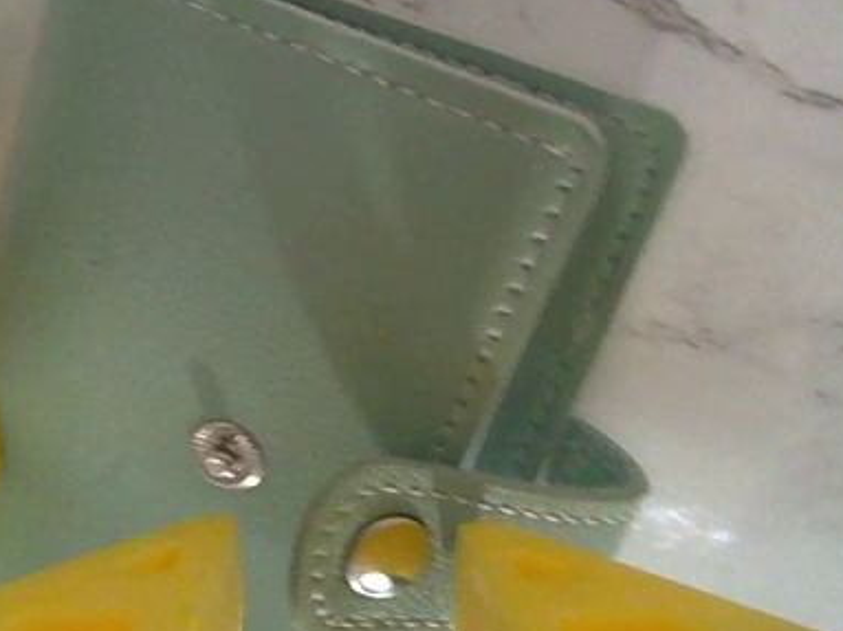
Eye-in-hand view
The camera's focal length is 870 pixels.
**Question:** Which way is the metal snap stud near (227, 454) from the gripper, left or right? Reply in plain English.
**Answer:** left

